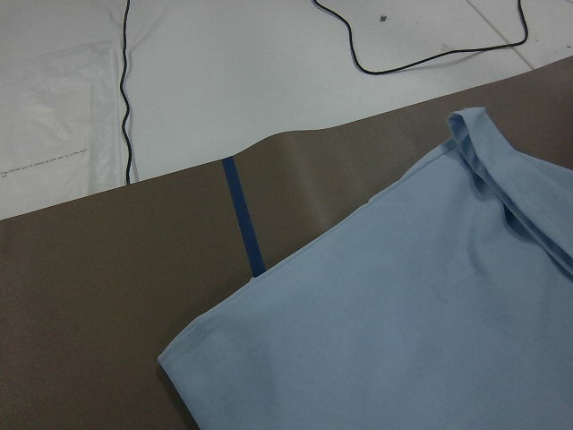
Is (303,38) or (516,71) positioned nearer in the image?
(516,71)

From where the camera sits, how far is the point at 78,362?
0.920 ft

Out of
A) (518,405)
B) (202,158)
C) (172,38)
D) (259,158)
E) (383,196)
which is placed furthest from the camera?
(172,38)

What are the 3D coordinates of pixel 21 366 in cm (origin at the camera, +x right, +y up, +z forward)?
(-18.1, -10.2, 28.2)

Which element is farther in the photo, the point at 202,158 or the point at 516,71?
the point at 516,71

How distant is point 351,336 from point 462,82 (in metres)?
0.410

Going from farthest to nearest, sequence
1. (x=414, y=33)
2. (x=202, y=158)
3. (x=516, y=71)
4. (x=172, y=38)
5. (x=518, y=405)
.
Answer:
1. (x=172, y=38)
2. (x=414, y=33)
3. (x=516, y=71)
4. (x=202, y=158)
5. (x=518, y=405)

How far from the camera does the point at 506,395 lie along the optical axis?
0.247 metres

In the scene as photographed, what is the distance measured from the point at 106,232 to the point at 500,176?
31.7 cm

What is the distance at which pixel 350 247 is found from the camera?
0.307m

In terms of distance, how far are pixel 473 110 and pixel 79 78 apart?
540mm

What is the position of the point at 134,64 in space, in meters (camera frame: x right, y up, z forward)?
(-0.223, 0.223, 0.609)

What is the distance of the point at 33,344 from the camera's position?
28.9cm

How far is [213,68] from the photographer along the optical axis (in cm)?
59.1

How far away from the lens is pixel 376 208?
1.058 ft

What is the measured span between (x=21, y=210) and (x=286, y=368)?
0.395 metres

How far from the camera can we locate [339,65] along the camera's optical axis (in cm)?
57.3

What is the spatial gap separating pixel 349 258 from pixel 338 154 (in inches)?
3.84

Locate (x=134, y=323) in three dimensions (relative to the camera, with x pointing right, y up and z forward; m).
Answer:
(-0.106, -0.074, 0.291)

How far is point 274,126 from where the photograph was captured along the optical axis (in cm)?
52.5

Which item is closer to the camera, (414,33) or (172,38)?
(414,33)

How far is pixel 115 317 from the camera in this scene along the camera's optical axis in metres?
0.295

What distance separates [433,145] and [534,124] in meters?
0.088
